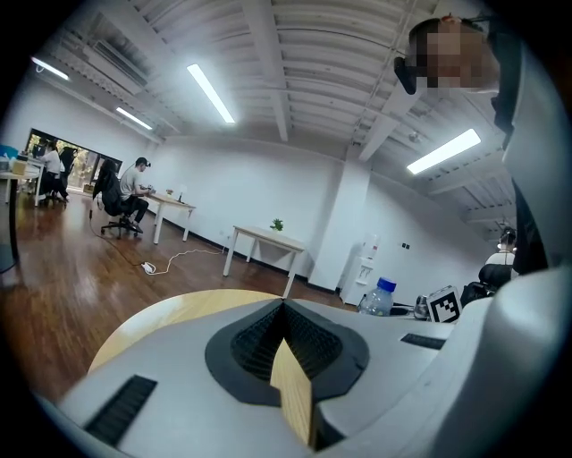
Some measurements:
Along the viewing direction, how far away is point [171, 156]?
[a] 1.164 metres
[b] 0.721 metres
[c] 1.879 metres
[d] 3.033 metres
d
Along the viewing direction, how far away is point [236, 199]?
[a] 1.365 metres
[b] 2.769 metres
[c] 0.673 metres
b
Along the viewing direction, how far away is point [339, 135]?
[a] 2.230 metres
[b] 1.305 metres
a
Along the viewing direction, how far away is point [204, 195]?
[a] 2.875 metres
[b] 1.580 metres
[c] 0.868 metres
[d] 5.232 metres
a
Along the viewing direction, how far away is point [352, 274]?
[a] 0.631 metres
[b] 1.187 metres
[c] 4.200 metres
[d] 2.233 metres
d
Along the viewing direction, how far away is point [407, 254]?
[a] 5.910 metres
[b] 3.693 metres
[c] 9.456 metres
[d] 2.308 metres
d
